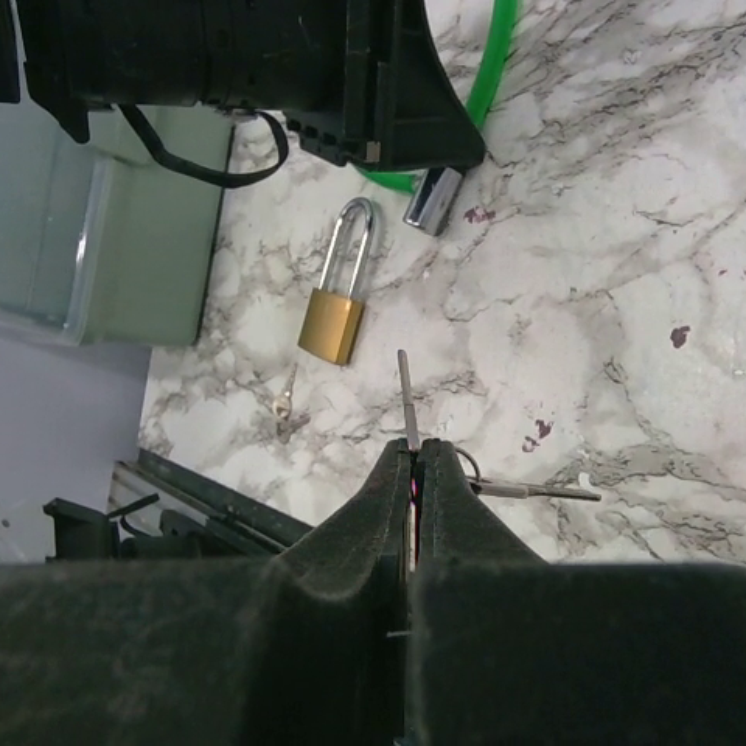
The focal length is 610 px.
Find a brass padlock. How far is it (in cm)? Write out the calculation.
Pixel: (333, 314)
Edge pixels: (322, 358), (365, 197)
Span in pixels = sqrt((365 - 322)^2 + (358 - 197)^2) = 167 px
Real span: about 11.5 cm
Depth = focal length * real span / span in pixels = 610 * 11.5 / 167 = 42.0 cm
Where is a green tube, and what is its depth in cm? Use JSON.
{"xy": [496, 61], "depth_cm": 34.2}
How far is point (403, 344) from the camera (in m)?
0.39
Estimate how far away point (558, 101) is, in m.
0.32
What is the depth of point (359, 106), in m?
0.27
